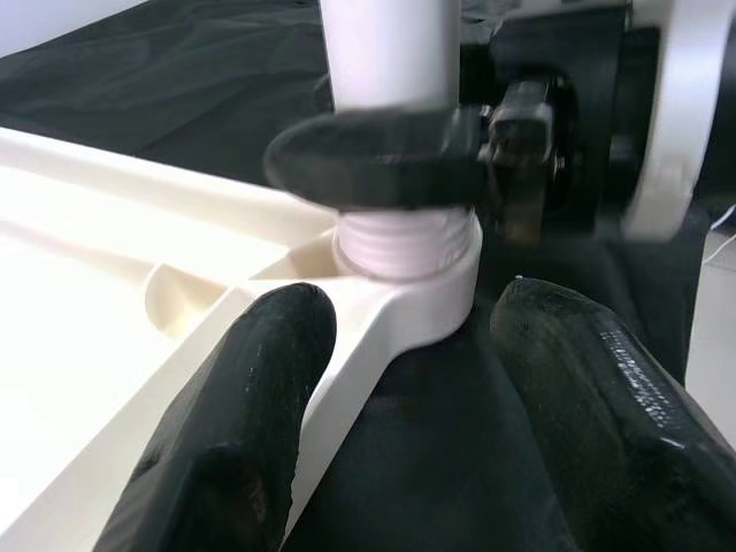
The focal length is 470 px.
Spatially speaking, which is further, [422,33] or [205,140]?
[205,140]

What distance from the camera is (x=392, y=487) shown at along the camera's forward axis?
5.56 inches

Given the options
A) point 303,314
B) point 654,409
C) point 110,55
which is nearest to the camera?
point 654,409

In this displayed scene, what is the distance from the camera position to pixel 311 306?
0.298 ft

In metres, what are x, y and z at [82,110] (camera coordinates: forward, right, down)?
(0.360, -0.225, -0.128)

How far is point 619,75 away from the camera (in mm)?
97

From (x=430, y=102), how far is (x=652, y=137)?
0.050 meters

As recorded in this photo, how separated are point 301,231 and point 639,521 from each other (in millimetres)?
149

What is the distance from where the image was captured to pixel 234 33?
0.464m

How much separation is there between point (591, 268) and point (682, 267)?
0.119 ft

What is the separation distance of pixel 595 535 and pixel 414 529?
79 millimetres

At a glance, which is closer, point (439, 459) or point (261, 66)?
point (439, 459)

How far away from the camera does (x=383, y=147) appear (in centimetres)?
10.5

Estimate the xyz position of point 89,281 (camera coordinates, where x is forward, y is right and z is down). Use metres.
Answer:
(0.199, -0.121, 0.002)

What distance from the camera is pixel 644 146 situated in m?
0.100

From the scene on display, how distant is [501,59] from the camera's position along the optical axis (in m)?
0.107

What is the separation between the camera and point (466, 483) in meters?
0.140

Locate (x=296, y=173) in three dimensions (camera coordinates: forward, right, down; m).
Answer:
(0.118, -0.020, -0.026)

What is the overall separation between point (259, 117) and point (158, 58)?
19.2 cm

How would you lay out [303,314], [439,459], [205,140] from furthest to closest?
[205,140]
[439,459]
[303,314]

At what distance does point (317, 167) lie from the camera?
0.373ft

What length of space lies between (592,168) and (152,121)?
1.050 ft
